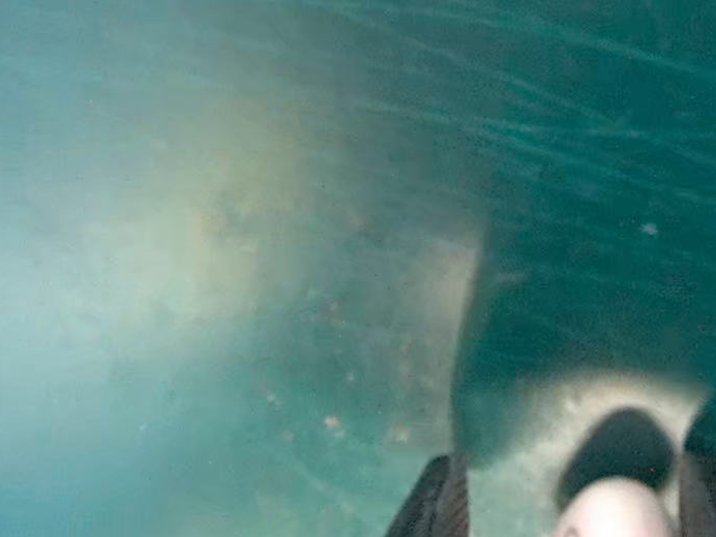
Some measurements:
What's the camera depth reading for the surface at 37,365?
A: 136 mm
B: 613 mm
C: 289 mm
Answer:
A
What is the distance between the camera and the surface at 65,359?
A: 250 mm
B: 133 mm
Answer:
B
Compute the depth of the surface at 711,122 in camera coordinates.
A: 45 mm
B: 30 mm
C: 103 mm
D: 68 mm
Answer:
D
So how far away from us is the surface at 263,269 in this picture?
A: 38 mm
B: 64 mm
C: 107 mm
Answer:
C
